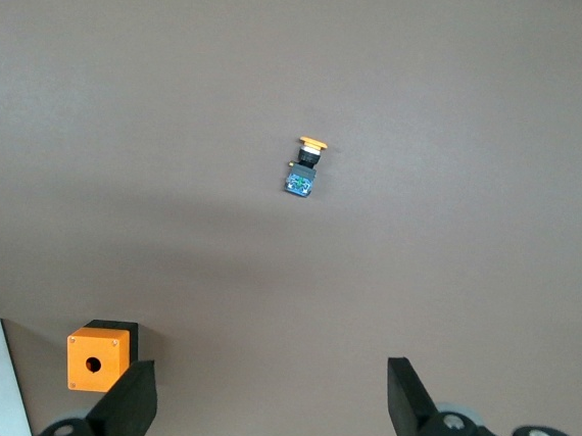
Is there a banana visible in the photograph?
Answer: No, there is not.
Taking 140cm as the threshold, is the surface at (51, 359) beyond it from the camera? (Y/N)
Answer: N.
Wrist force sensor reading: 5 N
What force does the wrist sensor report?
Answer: The wrist sensor reports a force of 5 N.
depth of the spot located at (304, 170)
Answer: 52.9cm.
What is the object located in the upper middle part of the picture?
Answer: It is a small device with an orange top, a black middle section and a blue lower section.
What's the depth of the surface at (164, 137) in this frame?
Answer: 55.7cm.
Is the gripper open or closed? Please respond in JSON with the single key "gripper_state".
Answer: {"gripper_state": "open"}
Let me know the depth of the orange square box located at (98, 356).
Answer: 53.0cm.
